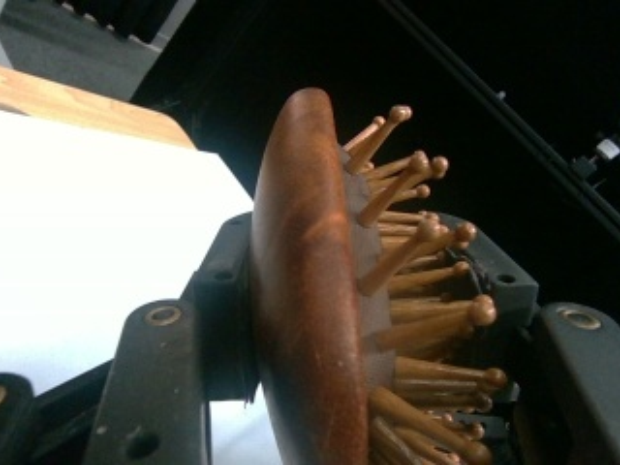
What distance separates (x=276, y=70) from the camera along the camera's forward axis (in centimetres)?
125.8

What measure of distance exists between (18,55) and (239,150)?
0.89m

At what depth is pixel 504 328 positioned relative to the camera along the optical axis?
79mm

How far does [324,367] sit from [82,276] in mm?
271

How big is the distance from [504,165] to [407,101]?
0.964ft

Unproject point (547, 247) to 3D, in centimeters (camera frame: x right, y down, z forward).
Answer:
(55.3, 3.4, 98.0)

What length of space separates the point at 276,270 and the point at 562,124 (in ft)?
3.57

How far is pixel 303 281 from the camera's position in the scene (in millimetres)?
67

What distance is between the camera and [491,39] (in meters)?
1.01

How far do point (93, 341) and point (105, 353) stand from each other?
10 mm

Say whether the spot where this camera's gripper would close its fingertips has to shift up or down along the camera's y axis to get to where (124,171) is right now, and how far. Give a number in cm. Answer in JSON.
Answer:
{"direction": "up", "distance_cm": 6.5}

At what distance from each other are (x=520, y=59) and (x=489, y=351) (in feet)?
3.62

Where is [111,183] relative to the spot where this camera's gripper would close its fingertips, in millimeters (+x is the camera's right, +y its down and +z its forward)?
(-185, -51, 257)

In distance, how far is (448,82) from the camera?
1053 mm

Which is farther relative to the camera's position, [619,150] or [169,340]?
[619,150]

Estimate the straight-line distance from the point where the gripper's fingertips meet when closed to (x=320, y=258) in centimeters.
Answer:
4.7

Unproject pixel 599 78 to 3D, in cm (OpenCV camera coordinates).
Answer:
(63.5, -33.8, 92.0)

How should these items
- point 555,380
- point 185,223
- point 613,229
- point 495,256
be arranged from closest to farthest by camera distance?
1. point 555,380
2. point 495,256
3. point 185,223
4. point 613,229

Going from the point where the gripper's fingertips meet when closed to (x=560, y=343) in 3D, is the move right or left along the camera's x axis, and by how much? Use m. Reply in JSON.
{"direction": "right", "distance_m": 0.030}

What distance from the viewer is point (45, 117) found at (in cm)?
39.7

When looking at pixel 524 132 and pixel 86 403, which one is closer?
pixel 86 403

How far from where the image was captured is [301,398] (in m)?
0.06

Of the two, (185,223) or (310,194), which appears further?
(185,223)

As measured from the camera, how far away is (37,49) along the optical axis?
5.149 feet

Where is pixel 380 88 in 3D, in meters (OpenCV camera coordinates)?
(0.190, -0.388, 1.132)

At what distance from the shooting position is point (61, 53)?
1665 millimetres

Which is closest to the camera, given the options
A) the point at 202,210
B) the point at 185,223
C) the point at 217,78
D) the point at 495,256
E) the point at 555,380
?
the point at 555,380
